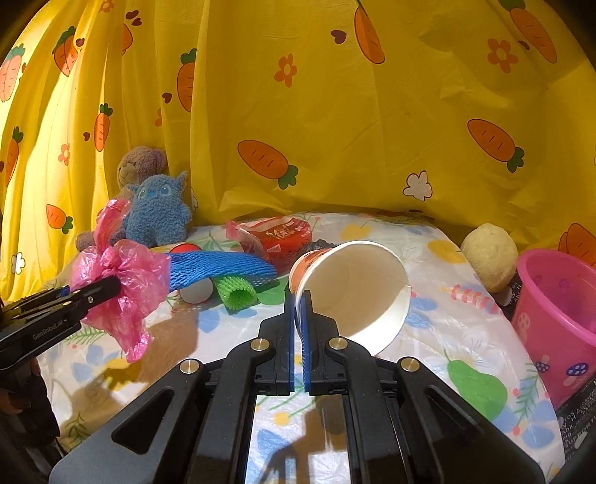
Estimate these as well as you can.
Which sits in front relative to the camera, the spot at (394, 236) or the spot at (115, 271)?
spot at (115, 271)
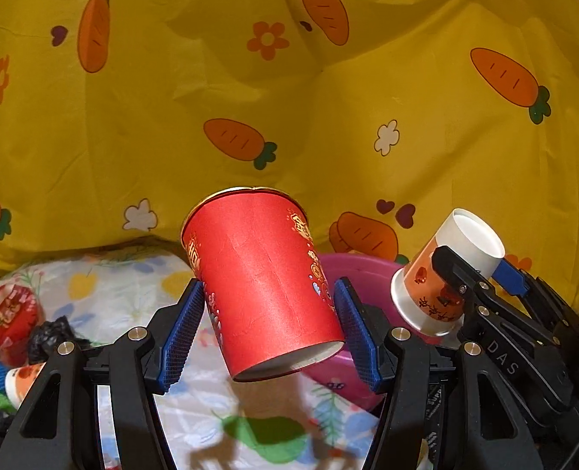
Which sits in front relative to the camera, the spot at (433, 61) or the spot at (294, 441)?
spot at (294, 441)
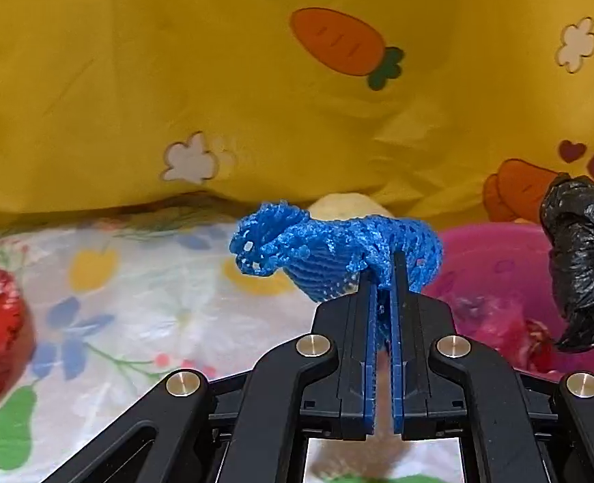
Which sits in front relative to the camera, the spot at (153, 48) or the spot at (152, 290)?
spot at (153, 48)
